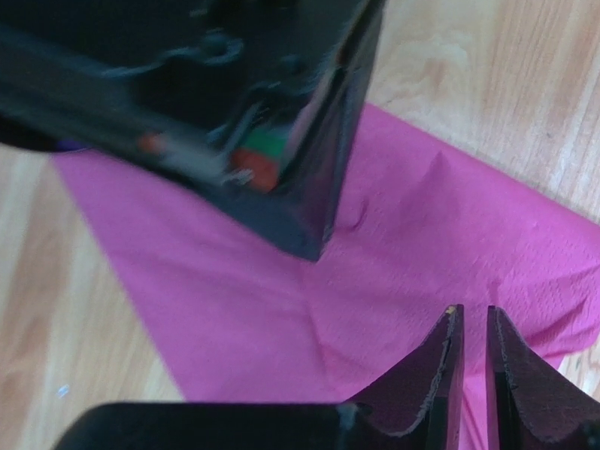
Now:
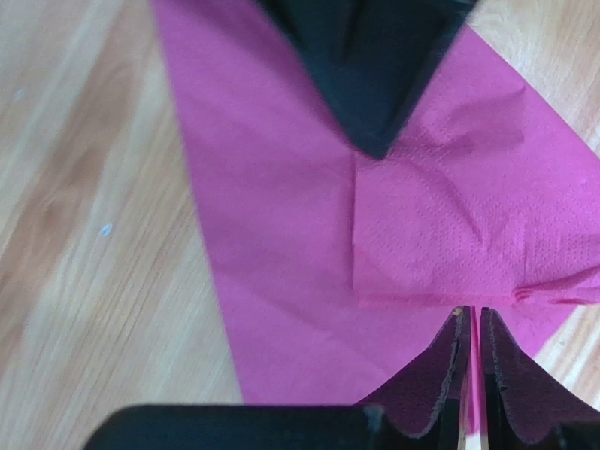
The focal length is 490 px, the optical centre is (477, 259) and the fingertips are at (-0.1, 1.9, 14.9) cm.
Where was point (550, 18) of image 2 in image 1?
[471, 104]
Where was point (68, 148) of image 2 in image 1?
[13, 321]
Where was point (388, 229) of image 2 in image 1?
[351, 322]
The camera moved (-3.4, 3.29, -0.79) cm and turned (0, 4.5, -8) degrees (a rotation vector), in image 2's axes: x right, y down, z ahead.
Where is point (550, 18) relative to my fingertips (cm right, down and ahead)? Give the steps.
In image 1: (471, 104)
Lens distortion: small
Without the rotation = (471, 104) rotated by (0, -4.5, 8) degrees = (454, 102)
Shift in x = 454 − 550 = -96 px
Pixels from centre = 454 − 477 = -23 px
Depth = (focal length × move right − pixels from centre × move ahead) ÷ shift = (490 × (-3.4) − (-23) × (-0.79)) ÷ (-96) = (-1666 − 18.17) ÷ (-96) = -1684.17 ÷ (-96) = 17.5 cm
Right of the camera = (x − centre x) × depth ÷ focal length = (550 − 477) × 17.5 ÷ 490 = 2.6 cm
Down from the camera = (y − centre y) × depth ÷ focal length = (18 − 259) × 17.5 ÷ 490 = -8.6 cm
From the fingertips = (right, down, depth) − fingertips = (2.6, -8.6, 17.5) − (-0.1, 1.9, 14.9) = (2.7, -10.5, 2.6) cm
Would closing now pinch that exact spot? no
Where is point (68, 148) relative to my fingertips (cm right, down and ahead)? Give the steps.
In image 1: (13, 321)
Lens distortion: small
Without the rotation = (13, 321) rotated by (0, -4.5, 8) degrees = (-71, 253)
Shift in x = -71 − 68 = -139 px
Pixels from centre = -71 − 477 = -548 px
Depth = (focal length × move right − pixels from centre × move ahead) ÷ shift = (490 × (-3.4) − (-548) × (-0.79)) ÷ (-139) = (-1666 − 432.92) ÷ (-139) = -2098.92 ÷ (-139) = 15.1 cm
Right of the camera ≈ -12.8 cm
Down from the camera ≈ -3.5 cm
From the fingertips = (right, down, depth) − fingertips = (-12.8, -3.5, 15.1) − (-0.1, 1.9, 14.9) = (-12.7, -5.4, 0.2) cm
Would closing now pinch that exact spot? no
